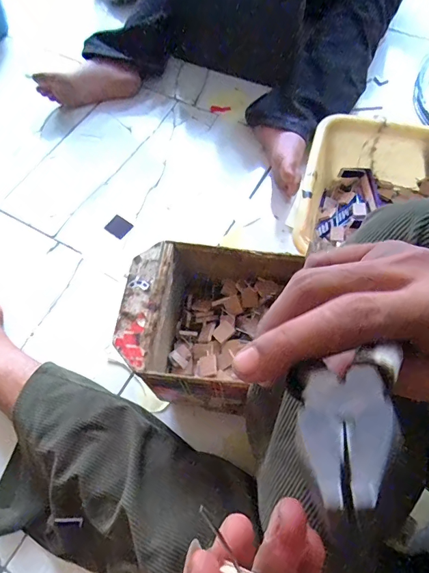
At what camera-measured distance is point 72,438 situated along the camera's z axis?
478mm

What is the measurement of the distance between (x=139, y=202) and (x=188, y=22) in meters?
0.377

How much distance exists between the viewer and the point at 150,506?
1.376 feet

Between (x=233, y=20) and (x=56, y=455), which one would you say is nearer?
(x=56, y=455)

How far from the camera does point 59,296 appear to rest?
0.655 metres

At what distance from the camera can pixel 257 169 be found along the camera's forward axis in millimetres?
751

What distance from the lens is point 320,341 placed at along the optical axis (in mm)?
144

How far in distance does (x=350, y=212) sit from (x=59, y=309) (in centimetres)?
48.5

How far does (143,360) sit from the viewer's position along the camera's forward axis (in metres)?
0.416

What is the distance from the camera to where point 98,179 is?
748 mm

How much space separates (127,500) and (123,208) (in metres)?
0.475

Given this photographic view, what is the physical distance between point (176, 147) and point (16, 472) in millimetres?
599

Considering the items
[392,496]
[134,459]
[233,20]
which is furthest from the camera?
[233,20]

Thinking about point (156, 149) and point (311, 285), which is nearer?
point (311, 285)

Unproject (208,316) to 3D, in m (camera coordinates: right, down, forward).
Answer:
(-0.008, 0.039, 0.528)

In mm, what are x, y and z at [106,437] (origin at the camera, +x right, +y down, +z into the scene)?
(-127, 178, 482)

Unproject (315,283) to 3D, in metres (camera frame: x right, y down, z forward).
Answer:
(0.043, -0.001, 0.174)

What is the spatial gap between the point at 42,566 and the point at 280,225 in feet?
1.895

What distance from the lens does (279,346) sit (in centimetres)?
14.7

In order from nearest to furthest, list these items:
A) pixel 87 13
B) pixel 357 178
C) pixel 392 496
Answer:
pixel 392 496
pixel 357 178
pixel 87 13

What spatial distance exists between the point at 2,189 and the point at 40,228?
4.61 inches

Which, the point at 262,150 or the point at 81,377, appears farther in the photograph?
the point at 262,150

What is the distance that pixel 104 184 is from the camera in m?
0.743
